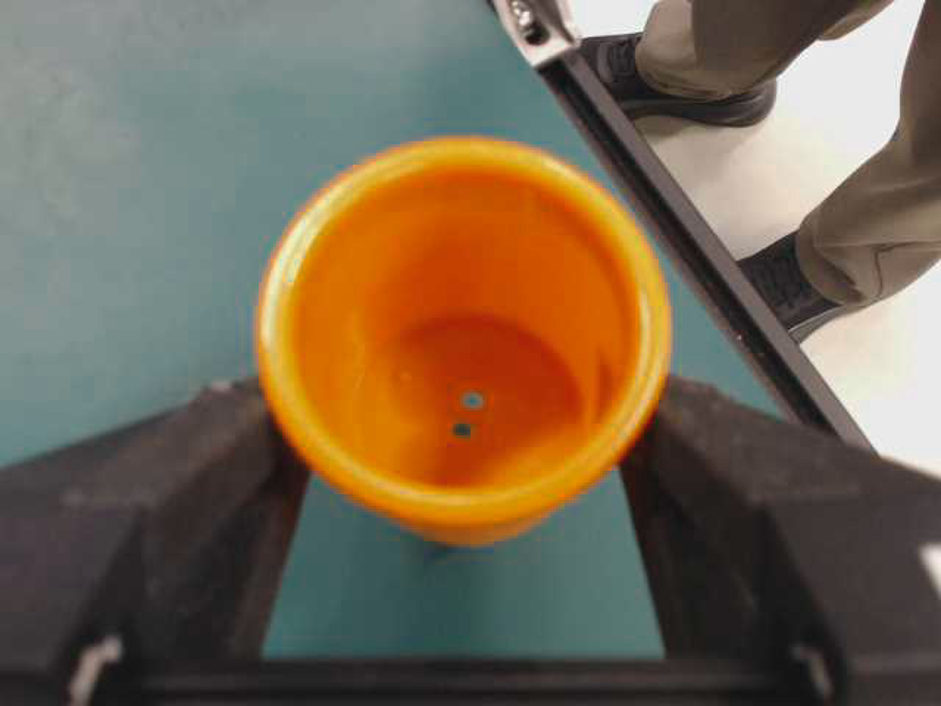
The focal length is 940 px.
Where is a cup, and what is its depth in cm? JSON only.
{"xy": [462, 330], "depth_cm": 16.7}
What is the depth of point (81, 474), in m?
0.09
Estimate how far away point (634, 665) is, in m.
0.08
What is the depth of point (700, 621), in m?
0.12
